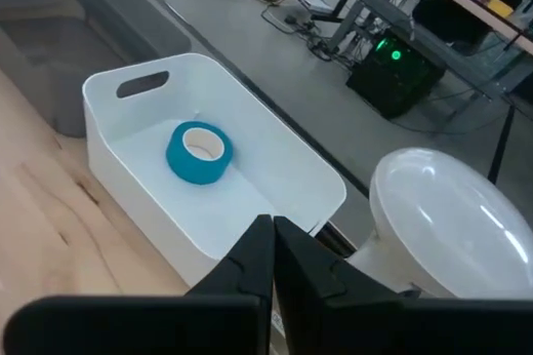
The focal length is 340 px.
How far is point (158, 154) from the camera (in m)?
0.328
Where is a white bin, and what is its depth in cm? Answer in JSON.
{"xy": [194, 218], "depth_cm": 30.2}
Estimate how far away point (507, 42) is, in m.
2.249
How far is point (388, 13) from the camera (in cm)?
241.4
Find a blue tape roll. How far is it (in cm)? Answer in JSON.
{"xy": [198, 153], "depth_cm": 32.6}
